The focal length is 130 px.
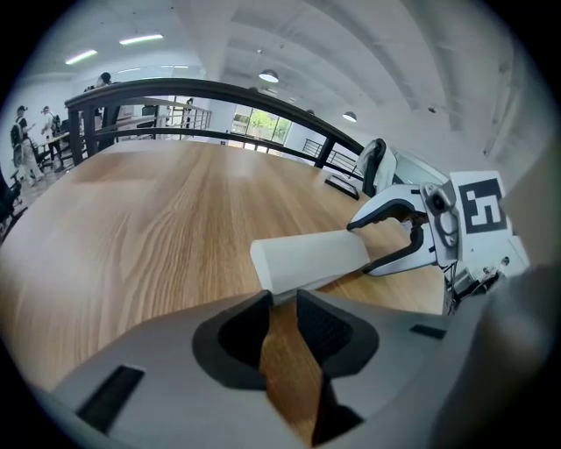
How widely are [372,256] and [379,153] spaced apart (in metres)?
0.819

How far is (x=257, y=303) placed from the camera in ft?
0.267

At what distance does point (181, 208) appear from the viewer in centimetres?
15.5

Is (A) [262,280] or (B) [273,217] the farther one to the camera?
(B) [273,217]

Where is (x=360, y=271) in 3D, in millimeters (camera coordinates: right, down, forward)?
(118, 69, 170)

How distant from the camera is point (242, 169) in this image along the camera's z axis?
31.9 cm

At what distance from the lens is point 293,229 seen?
19.8cm

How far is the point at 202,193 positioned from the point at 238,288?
16.4 cm

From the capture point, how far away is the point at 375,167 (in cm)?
67.5

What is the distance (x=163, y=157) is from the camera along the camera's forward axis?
255 mm

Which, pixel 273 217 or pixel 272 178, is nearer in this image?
pixel 273 217

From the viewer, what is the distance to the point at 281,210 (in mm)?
229

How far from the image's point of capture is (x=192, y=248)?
0.120m

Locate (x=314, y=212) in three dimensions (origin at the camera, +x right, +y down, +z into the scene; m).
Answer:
(0.070, -0.024, 0.262)

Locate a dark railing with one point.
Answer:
(220, 89)

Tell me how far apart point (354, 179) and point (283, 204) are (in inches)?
42.69

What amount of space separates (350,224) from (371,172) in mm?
745

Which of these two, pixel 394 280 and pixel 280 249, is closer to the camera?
pixel 280 249
